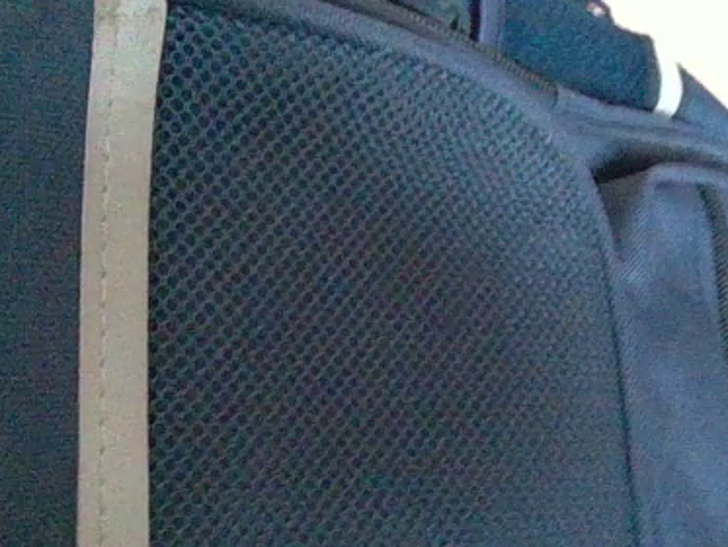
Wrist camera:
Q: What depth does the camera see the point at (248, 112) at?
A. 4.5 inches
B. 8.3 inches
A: A. 4.5 inches
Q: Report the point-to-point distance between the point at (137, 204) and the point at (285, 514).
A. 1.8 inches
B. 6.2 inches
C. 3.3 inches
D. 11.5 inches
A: A. 1.8 inches
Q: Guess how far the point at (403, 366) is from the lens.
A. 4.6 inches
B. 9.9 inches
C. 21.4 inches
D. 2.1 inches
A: A. 4.6 inches
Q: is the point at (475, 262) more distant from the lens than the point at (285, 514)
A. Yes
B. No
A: A. Yes
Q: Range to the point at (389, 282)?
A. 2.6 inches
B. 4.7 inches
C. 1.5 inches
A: B. 4.7 inches
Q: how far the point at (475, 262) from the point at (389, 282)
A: 0.7 inches.
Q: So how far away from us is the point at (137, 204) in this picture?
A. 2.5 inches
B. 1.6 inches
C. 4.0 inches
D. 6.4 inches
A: C. 4.0 inches
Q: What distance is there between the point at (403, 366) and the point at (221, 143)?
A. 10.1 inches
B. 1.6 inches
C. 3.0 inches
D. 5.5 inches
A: B. 1.6 inches
